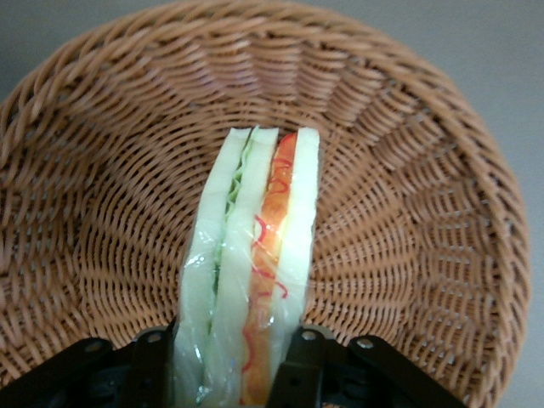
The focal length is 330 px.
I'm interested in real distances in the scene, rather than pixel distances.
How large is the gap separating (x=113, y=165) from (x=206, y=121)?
6.1 cm

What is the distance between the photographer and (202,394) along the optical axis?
11.7 centimetres

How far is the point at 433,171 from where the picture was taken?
172 millimetres

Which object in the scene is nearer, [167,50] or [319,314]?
[167,50]

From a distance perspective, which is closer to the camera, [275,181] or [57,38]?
[275,181]

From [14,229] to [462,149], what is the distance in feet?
0.747

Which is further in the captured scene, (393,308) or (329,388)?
(393,308)

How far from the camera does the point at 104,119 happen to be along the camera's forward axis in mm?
169

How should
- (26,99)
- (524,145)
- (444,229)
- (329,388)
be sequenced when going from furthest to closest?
(524,145), (444,229), (26,99), (329,388)

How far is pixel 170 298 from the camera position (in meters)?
0.211

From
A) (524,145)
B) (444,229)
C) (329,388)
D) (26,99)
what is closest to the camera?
(329,388)

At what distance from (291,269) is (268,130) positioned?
0.248ft

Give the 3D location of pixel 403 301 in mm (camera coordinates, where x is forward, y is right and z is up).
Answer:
(212, 83, -60)

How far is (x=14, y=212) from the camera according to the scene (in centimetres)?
16.7

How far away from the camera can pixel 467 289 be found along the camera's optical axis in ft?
0.597

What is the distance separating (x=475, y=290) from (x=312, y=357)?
0.399ft

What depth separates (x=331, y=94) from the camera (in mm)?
172

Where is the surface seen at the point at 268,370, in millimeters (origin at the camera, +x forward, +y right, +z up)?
(119, -2, -59)

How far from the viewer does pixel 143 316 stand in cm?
21.3

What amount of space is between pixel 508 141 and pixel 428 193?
0.245ft

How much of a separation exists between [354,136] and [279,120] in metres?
0.045

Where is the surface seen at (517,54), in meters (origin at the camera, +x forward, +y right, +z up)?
(0.199, 0.147, 0.093)

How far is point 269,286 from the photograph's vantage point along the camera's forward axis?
0.416 ft
